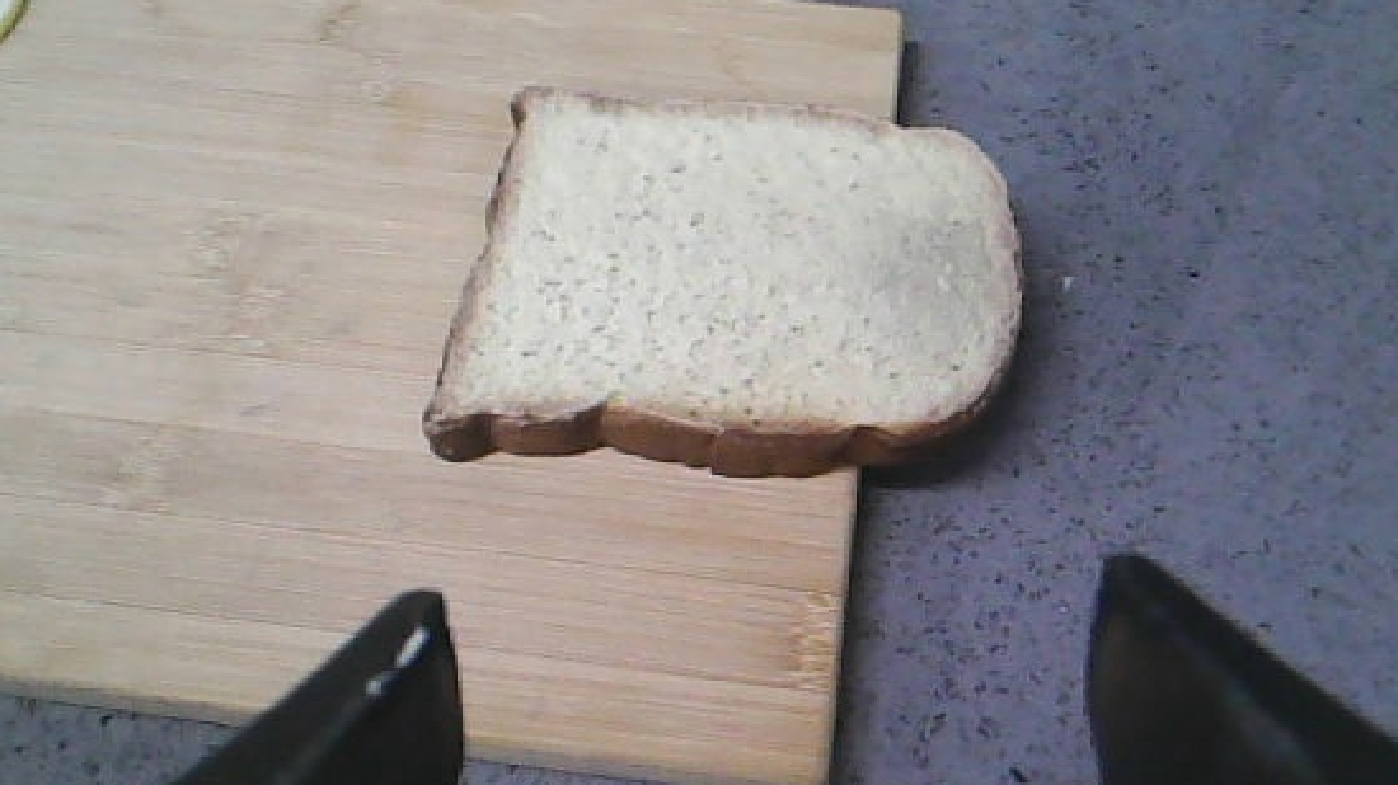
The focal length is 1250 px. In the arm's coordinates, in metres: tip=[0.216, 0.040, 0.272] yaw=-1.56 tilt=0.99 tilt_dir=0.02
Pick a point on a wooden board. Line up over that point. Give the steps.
Wooden board: pixel (263, 331)
Going straight down, the gripper lands: below the image
Offset right in the image ≈ -0.135 m
Offset up in the image ≈ 0.149 m
Image right, in the arm's axes = (cos(yaw), sin(yaw)) = (cos(-1.56), sin(-1.56)) = (0.011, -1.000)
Image up, in the arm's axes = (-sin(yaw), cos(yaw)) = (1.000, 0.011)
Move = offset right * image right + offset up * image up = -0.135 * (0.011, -1.000) + 0.149 * (1.000, 0.011) = (0.148, 0.137) m
Target = tip + move = (0.216, 0.040) + (0.148, 0.137) = (0.364, 0.177) m
Length of the move = sqrt(0.148^2 + 0.137^2) = 0.202 m
Lined up before moving (within 0.02 m)? 0.202 >= 0.02, so no
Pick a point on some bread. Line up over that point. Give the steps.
Bread: pixel (738, 280)
Going straight down, the gripper lands: below the image
Offset right in the image ≈ -0.012 m
Offset up in the image ≈ 0.150 m
Image right, in the arm's axes = (cos(yaw), sin(yaw)) = (cos(-1.56), sin(-1.56)) = (0.011, -1.000)
Image up, in the arm's axes = (-sin(yaw), cos(yaw)) = (1.000, 0.011)
Move = offset right * image right + offset up * image up = -0.012 * (0.011, -1.000) + 0.150 * (1.000, 0.011) = (0.150, 0.014) m
Target = tip + move = (0.216, 0.040) + (0.150, 0.014) = (0.366, 0.054) m
Length of the move = sqrt(0.150^2 + 0.014^2) = 0.151 m
Lined up before moving (within 0.02 m)? 0.151 >= 0.02, so no
